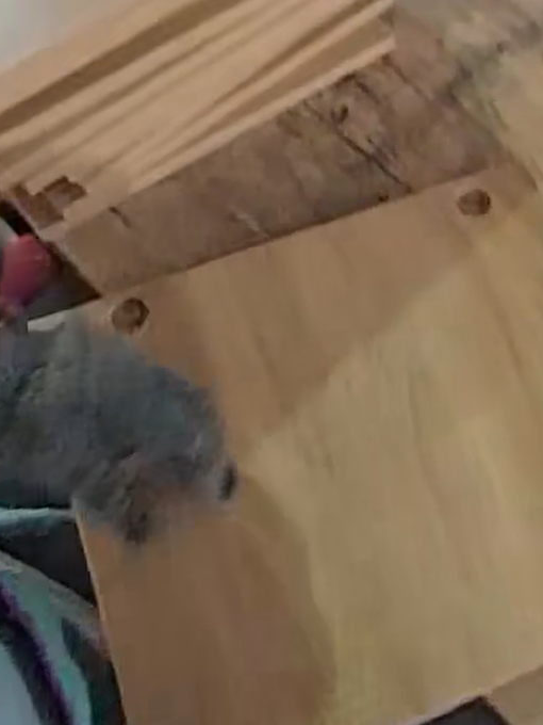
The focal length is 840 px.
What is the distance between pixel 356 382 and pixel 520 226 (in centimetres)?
16.0

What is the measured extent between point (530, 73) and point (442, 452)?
0.311m

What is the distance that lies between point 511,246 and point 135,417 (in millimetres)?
276

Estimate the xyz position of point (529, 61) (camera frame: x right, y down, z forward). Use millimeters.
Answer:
(201, -235, 616)

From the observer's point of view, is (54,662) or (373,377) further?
(373,377)

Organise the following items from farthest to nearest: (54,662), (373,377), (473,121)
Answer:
(473,121)
(373,377)
(54,662)

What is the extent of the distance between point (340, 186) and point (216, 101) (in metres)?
0.104

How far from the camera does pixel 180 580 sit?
50.1cm

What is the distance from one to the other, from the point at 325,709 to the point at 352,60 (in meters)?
0.439

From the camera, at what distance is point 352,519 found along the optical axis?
0.499m

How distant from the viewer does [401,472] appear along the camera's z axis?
50.9 cm

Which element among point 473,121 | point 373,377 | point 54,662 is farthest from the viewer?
point 473,121

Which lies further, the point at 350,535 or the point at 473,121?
the point at 473,121

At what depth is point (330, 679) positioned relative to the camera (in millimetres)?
464

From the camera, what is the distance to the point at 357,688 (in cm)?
45.9

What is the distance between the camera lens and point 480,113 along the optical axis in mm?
602

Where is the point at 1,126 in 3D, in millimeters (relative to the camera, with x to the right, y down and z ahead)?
(-160, -144, 523)

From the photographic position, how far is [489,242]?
0.557 meters

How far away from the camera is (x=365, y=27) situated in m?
0.618

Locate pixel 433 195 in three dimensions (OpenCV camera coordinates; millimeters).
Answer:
(113, -117, 567)

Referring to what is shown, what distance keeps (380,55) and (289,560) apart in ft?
1.223

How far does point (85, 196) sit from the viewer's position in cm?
57.7
